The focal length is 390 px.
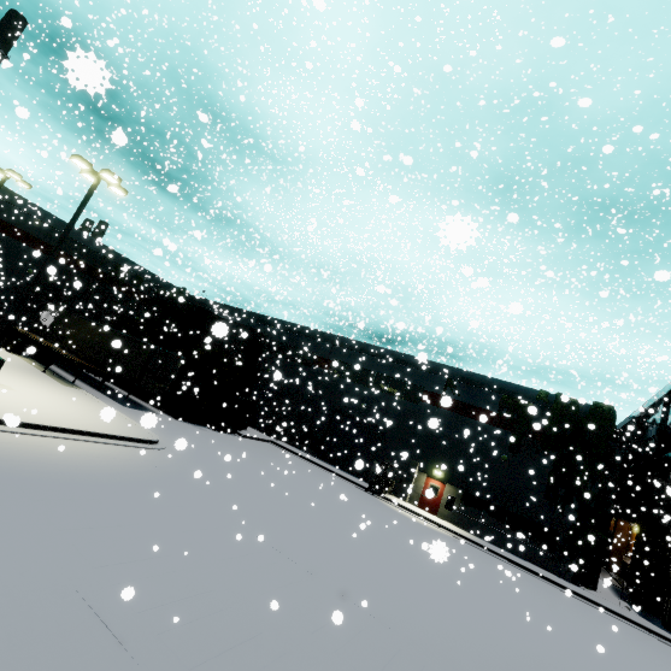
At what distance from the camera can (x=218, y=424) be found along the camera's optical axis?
2821 centimetres

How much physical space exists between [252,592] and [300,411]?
2696 cm

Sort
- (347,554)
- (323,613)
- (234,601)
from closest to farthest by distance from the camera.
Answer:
(234,601) → (323,613) → (347,554)

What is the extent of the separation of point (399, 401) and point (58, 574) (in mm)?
27432

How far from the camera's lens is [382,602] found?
11.0 meters

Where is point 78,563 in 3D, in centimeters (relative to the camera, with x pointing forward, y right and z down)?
(728, -476, 422)

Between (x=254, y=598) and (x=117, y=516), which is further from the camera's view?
(x=117, y=516)

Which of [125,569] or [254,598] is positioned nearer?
[125,569]

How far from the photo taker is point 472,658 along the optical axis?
32.6ft

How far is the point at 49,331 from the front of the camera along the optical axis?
30.1m

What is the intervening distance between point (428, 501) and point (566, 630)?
13752 millimetres

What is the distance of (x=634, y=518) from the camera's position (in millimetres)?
35377

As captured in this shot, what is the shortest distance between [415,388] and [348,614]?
23.6 meters

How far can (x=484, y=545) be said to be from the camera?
970 inches

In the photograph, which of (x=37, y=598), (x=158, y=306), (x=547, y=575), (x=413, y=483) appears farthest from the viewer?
(x=158, y=306)

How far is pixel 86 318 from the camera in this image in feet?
93.7

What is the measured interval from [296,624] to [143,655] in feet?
11.2

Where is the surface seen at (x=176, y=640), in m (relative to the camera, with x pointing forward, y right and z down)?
(6.38, -2.56, 4.91)

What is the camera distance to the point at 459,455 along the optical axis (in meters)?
28.9

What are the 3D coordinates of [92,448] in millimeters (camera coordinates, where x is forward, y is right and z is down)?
(13723, -8603, 4003)

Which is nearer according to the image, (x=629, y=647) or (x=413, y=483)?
(x=629, y=647)

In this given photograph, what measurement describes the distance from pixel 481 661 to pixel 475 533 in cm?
1875

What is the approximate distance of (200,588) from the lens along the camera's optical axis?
809 centimetres
